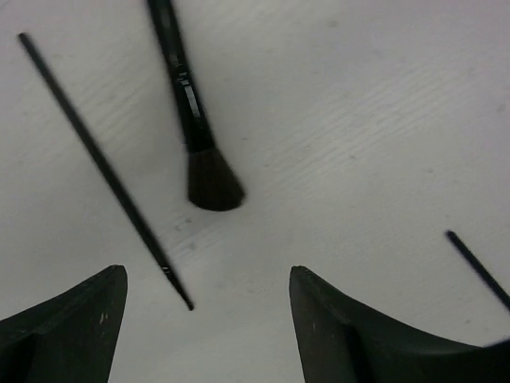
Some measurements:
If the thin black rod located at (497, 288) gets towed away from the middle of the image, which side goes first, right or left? Right
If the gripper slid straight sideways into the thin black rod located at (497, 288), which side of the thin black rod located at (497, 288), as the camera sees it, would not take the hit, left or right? Right
